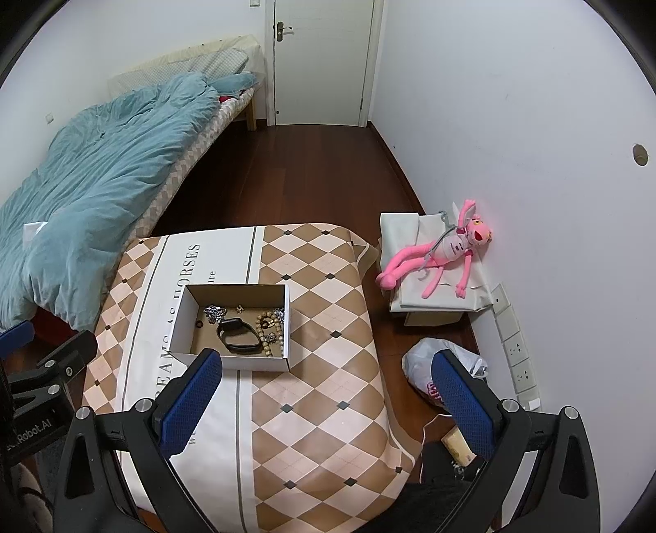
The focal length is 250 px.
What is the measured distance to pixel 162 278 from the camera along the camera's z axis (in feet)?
1.496

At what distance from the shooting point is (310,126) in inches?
79.99

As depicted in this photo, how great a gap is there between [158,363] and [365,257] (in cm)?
51.5

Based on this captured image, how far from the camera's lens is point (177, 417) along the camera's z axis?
0.065m

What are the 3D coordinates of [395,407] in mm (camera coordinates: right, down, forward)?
(225, 420, 729)

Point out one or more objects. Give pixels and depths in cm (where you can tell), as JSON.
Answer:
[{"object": "silver chain", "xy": [215, 314]}, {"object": "black wristband", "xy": [239, 339], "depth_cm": 39.6}, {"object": "pink plush toy", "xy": [440, 250], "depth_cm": 81.1}, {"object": "shallow white cardboard box", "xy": [229, 362], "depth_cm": 32.7}, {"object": "wooden bead bracelet", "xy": [270, 332]}, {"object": "small dark ring", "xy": [199, 325]}]

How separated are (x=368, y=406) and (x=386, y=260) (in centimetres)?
60.7

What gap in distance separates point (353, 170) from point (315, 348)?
1.452 metres

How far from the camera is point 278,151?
1.694 meters

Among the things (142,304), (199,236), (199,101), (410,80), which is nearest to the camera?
(142,304)

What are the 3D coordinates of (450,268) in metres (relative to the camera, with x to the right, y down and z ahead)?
(0.452, -0.039, 0.839)

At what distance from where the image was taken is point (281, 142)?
178.6 cm

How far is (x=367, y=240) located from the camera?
3.909ft

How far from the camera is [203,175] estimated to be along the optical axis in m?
1.470

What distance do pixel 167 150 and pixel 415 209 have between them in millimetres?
1239

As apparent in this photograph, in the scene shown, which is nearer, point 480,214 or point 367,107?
point 480,214

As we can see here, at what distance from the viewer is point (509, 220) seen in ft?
1.982

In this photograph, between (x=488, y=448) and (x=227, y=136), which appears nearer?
(x=488, y=448)
